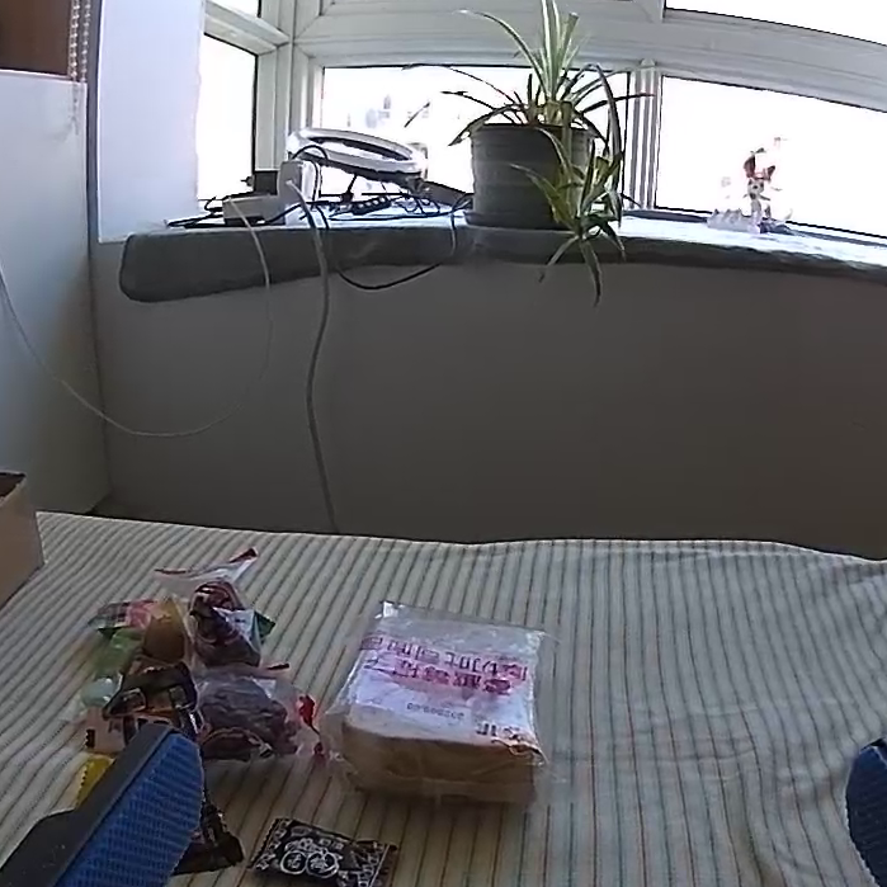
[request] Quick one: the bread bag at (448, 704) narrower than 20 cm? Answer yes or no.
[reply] Yes.
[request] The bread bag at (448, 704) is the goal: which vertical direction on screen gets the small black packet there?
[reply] Up.
